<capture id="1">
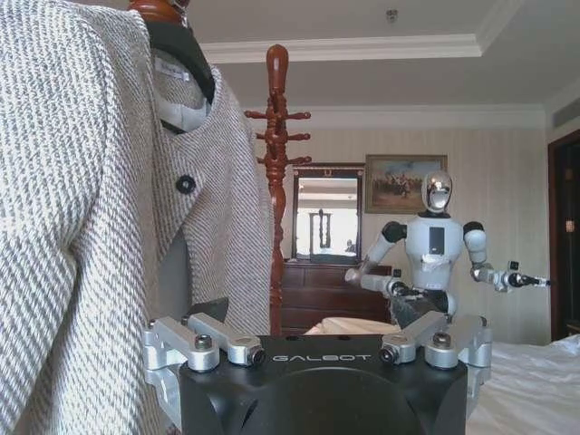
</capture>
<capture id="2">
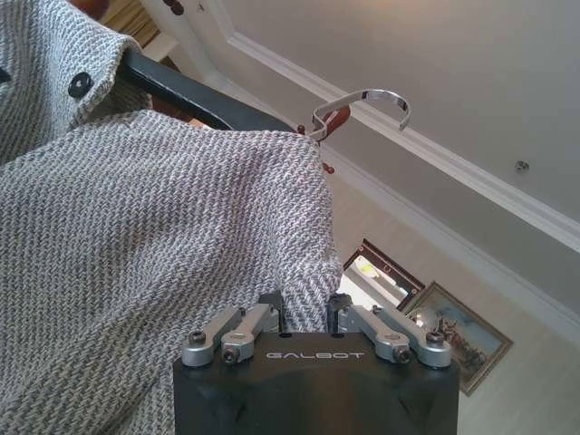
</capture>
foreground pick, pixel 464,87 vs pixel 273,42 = pixel 464,87
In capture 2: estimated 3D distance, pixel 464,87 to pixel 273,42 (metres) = 2.07
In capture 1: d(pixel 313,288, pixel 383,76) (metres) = 1.96
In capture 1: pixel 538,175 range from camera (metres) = 3.52
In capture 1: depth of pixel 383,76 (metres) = 3.07
